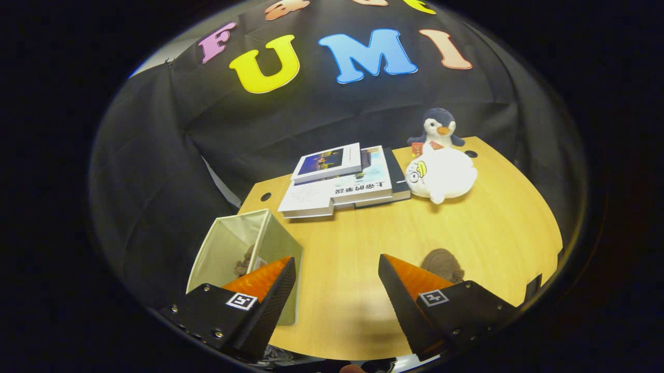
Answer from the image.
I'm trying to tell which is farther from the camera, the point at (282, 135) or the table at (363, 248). point at (282, 135)
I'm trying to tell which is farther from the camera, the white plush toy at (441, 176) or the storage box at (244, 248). storage box
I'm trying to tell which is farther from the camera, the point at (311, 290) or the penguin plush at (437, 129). penguin plush at (437, 129)
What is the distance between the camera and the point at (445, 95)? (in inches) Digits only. 19.7
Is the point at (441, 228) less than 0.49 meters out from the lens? Yes
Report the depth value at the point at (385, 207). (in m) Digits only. 0.445
